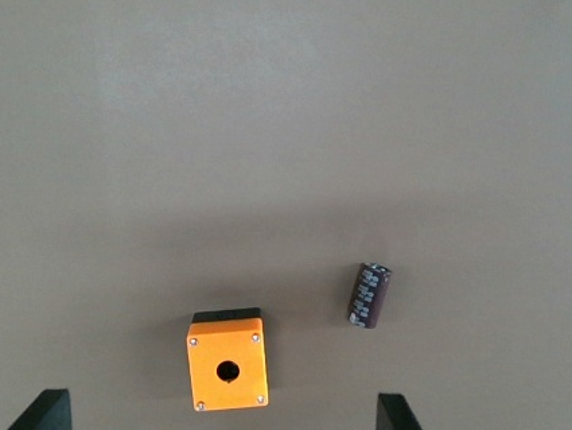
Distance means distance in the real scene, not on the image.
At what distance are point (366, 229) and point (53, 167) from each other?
318 millimetres

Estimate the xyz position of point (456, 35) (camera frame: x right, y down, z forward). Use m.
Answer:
(0.163, -0.172, 0.505)

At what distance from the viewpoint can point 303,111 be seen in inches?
20.00

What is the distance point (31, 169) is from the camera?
0.500 metres

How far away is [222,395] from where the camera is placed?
0.499 meters

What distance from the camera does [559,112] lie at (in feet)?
1.725

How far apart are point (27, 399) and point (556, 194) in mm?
595

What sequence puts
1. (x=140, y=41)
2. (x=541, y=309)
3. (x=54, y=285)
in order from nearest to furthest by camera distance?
(x=140, y=41), (x=54, y=285), (x=541, y=309)

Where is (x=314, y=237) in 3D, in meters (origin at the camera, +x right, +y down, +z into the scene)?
(0.028, 0.023, 0.532)

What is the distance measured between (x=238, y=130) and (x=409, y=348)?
292 mm

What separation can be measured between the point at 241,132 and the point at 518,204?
0.291m

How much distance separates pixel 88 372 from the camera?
21.35 inches

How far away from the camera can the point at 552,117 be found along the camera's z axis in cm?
52.6

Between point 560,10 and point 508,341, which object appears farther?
point 508,341

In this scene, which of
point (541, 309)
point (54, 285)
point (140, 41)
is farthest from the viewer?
point (541, 309)

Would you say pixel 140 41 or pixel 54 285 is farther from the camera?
pixel 54 285

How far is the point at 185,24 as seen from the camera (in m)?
0.486

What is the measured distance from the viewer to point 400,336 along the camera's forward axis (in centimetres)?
55.8

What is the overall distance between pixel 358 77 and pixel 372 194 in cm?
11.5

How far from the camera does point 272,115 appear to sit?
50.7cm

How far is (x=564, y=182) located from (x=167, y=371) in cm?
45.5

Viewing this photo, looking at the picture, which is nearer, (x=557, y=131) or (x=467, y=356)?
(x=557, y=131)

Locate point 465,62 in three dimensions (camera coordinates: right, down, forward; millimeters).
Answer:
(173, -147, 510)
